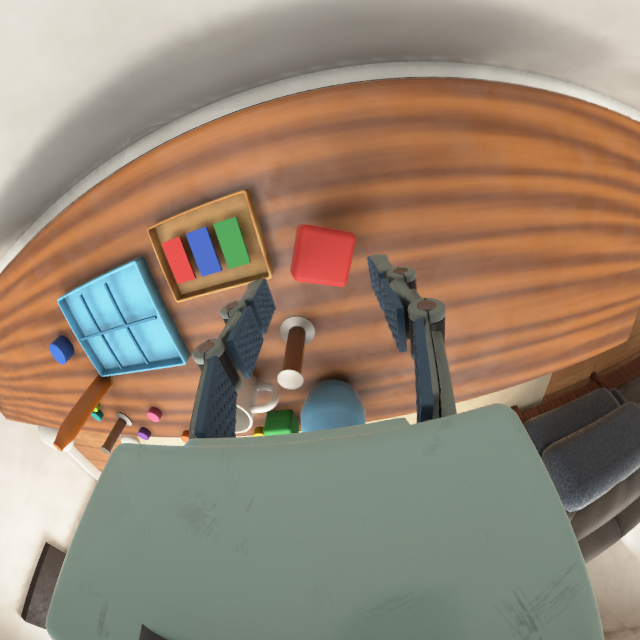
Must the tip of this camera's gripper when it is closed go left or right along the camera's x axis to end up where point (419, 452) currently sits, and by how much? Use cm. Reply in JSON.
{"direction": "right", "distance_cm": 1.7}

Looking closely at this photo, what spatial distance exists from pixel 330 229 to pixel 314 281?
46 millimetres

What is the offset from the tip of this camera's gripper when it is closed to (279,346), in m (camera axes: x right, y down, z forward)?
(-0.053, 0.050, 0.194)

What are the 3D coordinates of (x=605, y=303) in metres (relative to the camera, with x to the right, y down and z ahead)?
(0.524, -0.030, 0.316)

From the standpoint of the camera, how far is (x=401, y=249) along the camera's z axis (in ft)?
0.968

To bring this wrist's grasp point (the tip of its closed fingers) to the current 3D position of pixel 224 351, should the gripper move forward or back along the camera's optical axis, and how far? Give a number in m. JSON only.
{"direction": "back", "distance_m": 0.048}

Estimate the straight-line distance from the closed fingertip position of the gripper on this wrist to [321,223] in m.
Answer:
0.143

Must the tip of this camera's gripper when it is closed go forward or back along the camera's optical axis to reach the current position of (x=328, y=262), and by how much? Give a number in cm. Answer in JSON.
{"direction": "forward", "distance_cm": 6.2}

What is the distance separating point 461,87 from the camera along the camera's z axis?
19.6cm

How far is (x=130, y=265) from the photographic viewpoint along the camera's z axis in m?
0.283

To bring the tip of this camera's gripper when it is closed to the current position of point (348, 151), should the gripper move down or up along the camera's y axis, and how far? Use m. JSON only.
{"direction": "up", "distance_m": 0.155}

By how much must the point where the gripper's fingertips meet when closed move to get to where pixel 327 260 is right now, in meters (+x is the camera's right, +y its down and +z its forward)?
(0.007, -0.035, 0.061)

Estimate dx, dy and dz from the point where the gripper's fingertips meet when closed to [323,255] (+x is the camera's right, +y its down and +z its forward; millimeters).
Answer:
(4, -39, 59)

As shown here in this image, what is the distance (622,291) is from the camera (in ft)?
0.988

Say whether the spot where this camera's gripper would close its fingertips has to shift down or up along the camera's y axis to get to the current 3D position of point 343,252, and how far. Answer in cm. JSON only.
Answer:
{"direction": "up", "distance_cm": 4.3}

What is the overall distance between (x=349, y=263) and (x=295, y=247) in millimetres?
49

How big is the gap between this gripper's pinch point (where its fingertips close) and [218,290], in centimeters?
17.8

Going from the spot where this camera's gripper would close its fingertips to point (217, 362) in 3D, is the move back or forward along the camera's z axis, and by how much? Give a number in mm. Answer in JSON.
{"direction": "back", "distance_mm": 57}

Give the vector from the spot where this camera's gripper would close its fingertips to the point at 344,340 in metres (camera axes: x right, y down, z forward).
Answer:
(0.032, 0.041, 0.187)

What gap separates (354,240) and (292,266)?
0.059 m
